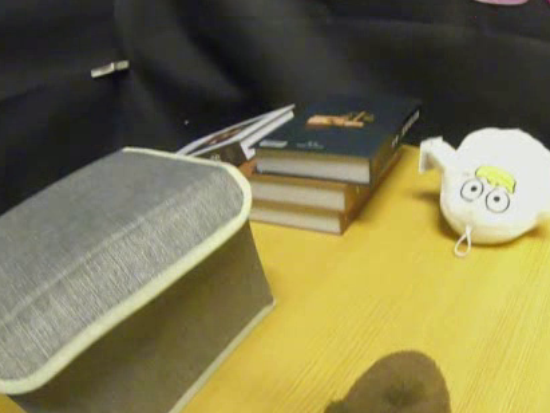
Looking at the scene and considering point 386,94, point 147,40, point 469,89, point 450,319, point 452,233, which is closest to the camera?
point 450,319

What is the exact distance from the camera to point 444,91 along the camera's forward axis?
773 millimetres

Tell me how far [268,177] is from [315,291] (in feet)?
0.597

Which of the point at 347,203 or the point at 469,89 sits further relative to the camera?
the point at 469,89

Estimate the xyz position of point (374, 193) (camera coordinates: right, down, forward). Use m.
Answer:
(0.146, -0.022, 0.646)

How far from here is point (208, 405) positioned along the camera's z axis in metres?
0.352

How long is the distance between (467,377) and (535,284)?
16.6 cm

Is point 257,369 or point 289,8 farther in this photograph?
point 289,8

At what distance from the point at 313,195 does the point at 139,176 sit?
23.5cm

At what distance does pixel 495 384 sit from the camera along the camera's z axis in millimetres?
305

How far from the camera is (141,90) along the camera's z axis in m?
1.137

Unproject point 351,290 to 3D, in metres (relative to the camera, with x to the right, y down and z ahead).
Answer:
(0.080, 0.102, 0.457)

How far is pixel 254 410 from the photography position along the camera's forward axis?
33.8 centimetres

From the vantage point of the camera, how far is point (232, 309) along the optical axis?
1.327 ft

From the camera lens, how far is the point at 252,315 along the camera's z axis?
0.433 m

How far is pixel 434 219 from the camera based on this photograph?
21.97 inches

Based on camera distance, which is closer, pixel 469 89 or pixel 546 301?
pixel 546 301

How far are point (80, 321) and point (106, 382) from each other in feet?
0.208

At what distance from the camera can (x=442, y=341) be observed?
0.364 meters

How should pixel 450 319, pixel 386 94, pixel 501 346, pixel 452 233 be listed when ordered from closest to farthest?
pixel 501 346, pixel 450 319, pixel 452 233, pixel 386 94

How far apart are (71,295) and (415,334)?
30.4 centimetres

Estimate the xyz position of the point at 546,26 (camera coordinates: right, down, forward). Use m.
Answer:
(0.420, -0.388, 0.602)

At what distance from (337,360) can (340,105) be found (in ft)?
1.600
